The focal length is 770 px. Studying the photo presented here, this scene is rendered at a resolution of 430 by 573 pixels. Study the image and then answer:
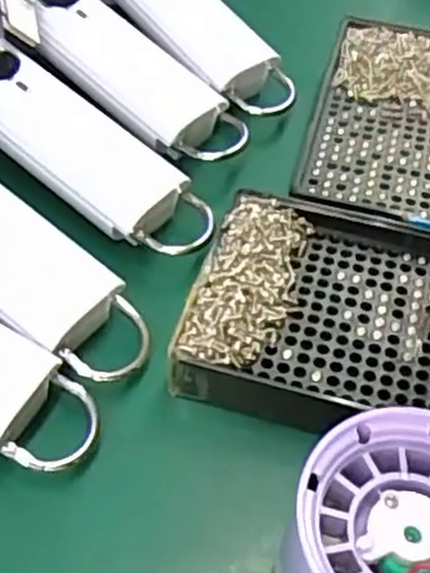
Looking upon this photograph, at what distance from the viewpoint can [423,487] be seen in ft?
0.71

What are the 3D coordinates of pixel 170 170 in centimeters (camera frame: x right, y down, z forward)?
(-1.9, -4.9, 32.5)

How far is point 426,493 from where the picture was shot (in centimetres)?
21.4

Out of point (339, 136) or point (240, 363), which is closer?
point (240, 363)

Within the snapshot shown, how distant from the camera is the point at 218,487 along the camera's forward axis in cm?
26.9

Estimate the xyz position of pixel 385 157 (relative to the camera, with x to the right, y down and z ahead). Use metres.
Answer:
(0.077, -0.059, 0.349)

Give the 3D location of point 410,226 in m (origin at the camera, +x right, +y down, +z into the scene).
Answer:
(0.079, -0.024, 0.311)

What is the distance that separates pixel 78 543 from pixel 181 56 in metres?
0.23

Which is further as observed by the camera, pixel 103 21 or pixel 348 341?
pixel 103 21

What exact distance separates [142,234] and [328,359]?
0.09 meters

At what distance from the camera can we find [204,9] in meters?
0.39

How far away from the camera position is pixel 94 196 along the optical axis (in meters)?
0.31

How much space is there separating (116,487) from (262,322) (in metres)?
0.08

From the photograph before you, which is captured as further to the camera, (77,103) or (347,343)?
(77,103)

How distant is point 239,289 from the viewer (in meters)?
0.29

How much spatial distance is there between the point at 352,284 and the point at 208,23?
166 mm

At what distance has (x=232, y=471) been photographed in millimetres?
271

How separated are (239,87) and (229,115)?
0.080 feet

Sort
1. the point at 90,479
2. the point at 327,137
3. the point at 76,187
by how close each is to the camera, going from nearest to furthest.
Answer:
the point at 90,479 < the point at 76,187 < the point at 327,137

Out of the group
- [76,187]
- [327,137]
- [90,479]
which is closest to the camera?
[90,479]

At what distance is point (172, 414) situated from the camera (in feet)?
0.93

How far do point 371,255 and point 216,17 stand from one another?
16.0 cm

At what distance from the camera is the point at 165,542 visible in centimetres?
25.7
